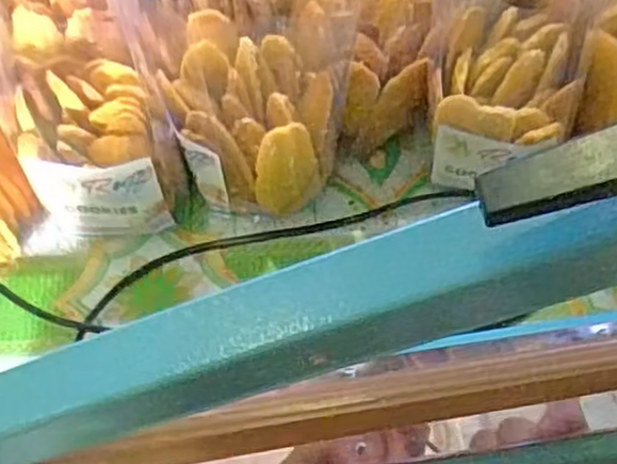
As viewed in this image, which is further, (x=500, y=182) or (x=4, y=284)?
(x=4, y=284)

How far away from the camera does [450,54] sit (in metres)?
0.448

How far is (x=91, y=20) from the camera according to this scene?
486 mm

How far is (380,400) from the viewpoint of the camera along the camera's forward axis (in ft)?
1.149

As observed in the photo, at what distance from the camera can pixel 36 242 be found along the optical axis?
492mm

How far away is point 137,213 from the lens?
461mm

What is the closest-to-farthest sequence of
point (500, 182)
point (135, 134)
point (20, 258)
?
point (500, 182) < point (135, 134) < point (20, 258)

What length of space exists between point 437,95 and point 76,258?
24.5 cm

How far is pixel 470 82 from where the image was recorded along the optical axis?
44.6 cm

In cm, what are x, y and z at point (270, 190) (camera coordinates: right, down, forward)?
(-2.2, -2.3, 45.8)

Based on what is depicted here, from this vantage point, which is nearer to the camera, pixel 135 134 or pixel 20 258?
pixel 135 134

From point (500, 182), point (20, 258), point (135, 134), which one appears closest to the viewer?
point (500, 182)

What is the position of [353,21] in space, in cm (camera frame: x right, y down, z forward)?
(2.7, -12.0, 46.6)

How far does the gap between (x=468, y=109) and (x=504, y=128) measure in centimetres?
2.2

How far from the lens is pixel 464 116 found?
0.429 meters

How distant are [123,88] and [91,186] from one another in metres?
0.061

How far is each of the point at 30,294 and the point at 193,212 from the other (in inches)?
4.36

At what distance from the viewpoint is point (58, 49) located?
1.572 feet

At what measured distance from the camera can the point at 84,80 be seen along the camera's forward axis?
0.462 meters

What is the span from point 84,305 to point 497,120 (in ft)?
0.861

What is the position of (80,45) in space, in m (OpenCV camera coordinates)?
(-0.134, -0.108, 0.480)

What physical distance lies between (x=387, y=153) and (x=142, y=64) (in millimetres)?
161
